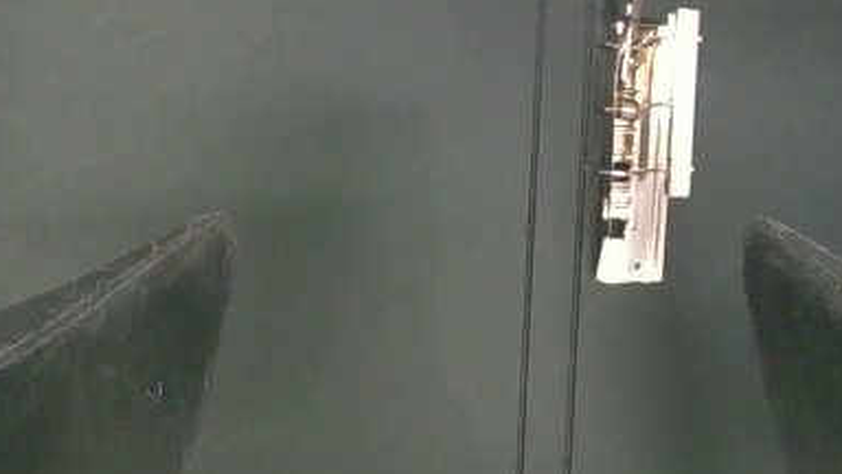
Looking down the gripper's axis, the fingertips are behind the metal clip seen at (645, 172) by 11.7 cm.
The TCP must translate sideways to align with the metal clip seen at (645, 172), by 5.3 cm right.
